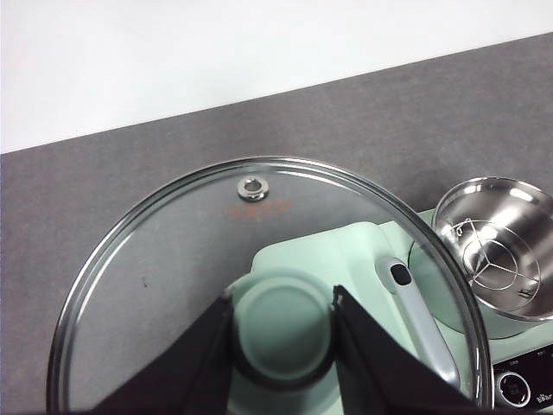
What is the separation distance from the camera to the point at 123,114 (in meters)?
0.634

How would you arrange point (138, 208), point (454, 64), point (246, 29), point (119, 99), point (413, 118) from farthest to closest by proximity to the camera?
1. point (454, 64)
2. point (413, 118)
3. point (119, 99)
4. point (246, 29)
5. point (138, 208)

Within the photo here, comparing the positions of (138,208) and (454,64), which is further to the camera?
(454,64)

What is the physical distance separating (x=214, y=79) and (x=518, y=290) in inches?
20.06

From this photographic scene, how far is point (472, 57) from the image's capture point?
0.737 meters

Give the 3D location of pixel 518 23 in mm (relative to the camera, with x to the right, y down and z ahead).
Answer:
(439, -344, 734)

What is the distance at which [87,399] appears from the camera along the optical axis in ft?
0.454

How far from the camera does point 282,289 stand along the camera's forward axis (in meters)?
0.111

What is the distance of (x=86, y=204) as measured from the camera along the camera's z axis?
581 millimetres

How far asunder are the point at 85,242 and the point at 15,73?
0.789 feet

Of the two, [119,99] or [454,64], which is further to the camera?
[454,64]

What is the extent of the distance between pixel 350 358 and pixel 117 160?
606mm

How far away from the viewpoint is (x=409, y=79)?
2.325ft

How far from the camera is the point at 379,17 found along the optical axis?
623mm

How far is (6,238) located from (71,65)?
0.845 feet

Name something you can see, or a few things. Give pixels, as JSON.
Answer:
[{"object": "glass lid", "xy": [156, 260]}]

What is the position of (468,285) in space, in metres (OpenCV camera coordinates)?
(0.073, 0.031, 0.155)

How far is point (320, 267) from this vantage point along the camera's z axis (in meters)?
0.410
